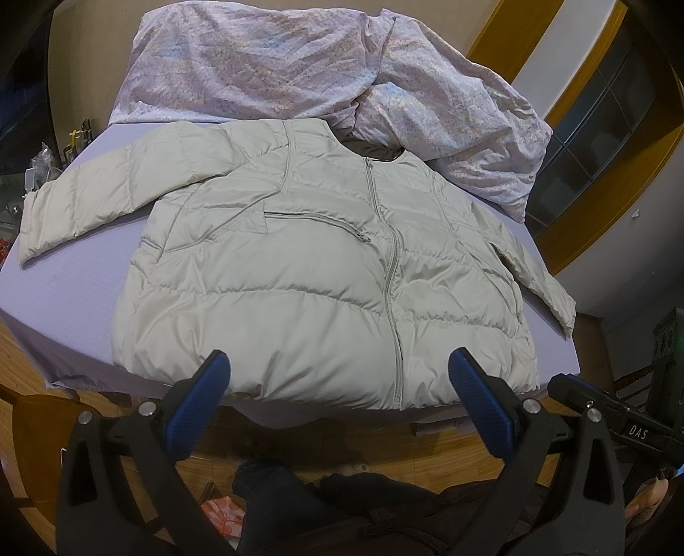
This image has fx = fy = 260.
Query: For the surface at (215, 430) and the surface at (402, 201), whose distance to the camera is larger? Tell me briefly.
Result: The surface at (215, 430), I'd say.
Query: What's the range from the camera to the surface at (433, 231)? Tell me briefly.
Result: About 0.386 metres.
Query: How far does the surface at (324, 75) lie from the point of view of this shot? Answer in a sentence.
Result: It's roughly 0.430 metres from the lens.
